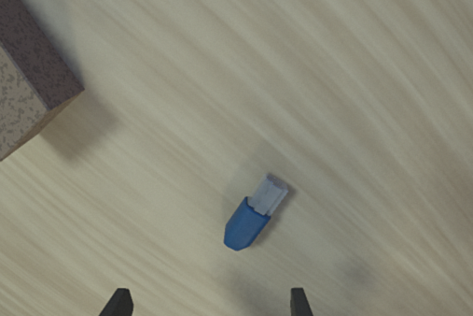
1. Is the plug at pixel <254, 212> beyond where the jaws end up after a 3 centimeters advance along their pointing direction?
yes
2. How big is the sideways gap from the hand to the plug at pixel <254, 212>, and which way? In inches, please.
right: 0.6 inches
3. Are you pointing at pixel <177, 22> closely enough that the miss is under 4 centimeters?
no
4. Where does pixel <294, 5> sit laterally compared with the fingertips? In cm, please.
right: 3.3 centimeters
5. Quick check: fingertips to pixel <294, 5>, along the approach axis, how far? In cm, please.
5.6 centimeters
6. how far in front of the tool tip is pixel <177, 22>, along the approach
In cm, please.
5.5 centimeters
